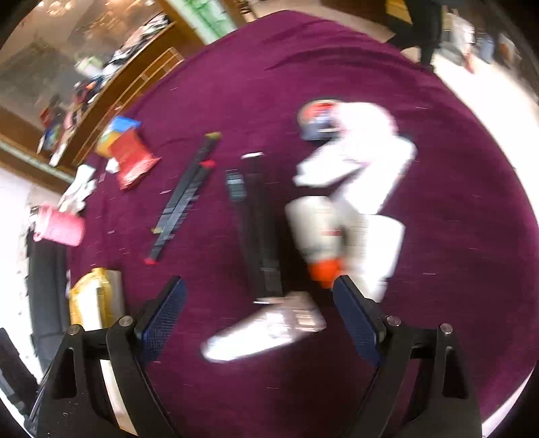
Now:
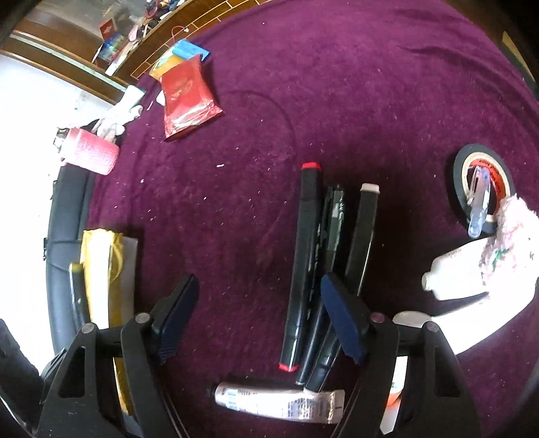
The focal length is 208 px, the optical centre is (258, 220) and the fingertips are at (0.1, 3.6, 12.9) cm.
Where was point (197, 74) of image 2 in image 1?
[136, 138]
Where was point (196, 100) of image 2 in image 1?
[140, 156]
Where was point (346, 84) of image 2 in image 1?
[237, 109]
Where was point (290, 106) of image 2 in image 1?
[205, 138]
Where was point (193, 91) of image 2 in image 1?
[136, 150]
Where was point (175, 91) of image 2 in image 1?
[123, 154]
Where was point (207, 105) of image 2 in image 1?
[148, 158]
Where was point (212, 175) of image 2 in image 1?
[163, 201]
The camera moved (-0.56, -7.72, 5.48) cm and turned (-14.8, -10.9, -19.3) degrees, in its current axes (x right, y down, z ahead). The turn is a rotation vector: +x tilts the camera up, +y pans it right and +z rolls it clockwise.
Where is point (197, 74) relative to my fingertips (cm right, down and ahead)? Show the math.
In image 1: (136, 138)
Lens distortion: large, but it has little effect on this depth
Without the rotation = (136, 138) rotated by (14.8, 10.9, 19.3) degrees = (213, 44)
Parallax in y = 44 - 74 = -30 px
Pixels from centre = 44 - 220 = -176 px
Depth = (focal length · move down - pixels from centre · move ahead) / parallax = (208 · (-7.72) - (-176) · 5.48) / (-30) = (-1605.76 - (-964.48)) / (-30) = -641.28 / (-30) = 21.4 cm
Right of the camera ≈ -8.0 cm
Down from the camera ≈ -19.2 cm
From the fingertips = (right, down, depth) - fingertips = (-8.0, -19.2, 21.4) - (0.1, 3.6, 12.9) = (-8.1, -22.8, 8.5) cm
Between the fingers? no
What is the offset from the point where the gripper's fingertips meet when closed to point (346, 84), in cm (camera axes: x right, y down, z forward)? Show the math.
In image 1: (237, 109)
Lens distortion: too large to triangulate
Estimated depth ≈ 14.3 cm
Right of the camera ≈ 7.9 cm
Down from the camera ≈ -12.1 cm
From the fingertips = (right, down, depth) - fingertips = (7.9, -12.1, 14.3) - (0.1, 3.6, 12.9) = (7.8, -15.7, 1.4) cm
Between the fingers? no
